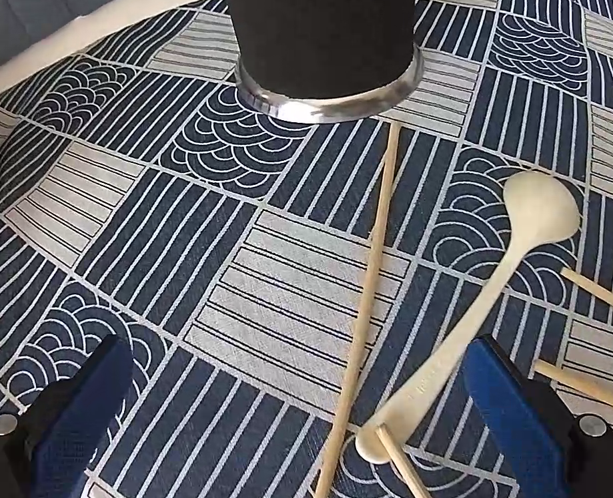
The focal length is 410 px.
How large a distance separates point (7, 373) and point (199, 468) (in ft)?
0.372

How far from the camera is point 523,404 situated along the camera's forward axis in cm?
7.8

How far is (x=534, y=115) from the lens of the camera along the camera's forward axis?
0.657 ft

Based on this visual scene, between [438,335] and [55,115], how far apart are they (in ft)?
0.960

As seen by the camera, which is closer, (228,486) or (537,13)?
(228,486)

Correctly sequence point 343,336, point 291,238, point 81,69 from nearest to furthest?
1. point 343,336
2. point 291,238
3. point 81,69

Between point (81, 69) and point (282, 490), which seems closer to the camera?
point (282, 490)

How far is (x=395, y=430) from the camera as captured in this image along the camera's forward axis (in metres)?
0.135

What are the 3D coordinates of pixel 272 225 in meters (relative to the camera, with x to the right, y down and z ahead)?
(-0.015, -0.010, 0.185)

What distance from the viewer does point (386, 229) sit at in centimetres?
17.8

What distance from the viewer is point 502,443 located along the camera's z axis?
0.083m

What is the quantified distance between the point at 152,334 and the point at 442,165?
156 mm

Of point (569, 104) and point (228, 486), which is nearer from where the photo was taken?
point (228, 486)

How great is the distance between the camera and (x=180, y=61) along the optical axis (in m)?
0.259

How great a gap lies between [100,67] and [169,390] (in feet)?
0.835

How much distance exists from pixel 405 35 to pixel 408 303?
140mm

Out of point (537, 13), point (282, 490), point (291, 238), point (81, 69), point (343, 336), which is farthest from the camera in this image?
point (81, 69)

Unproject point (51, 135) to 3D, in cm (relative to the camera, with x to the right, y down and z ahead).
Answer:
(-18.1, -7.8, 24.3)

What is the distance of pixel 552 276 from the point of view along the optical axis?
0.516 ft

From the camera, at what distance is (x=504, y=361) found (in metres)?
0.093

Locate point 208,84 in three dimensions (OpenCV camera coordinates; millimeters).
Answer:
(-62, -104, 241)

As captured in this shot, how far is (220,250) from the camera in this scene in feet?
0.599

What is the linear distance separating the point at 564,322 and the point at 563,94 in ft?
0.484
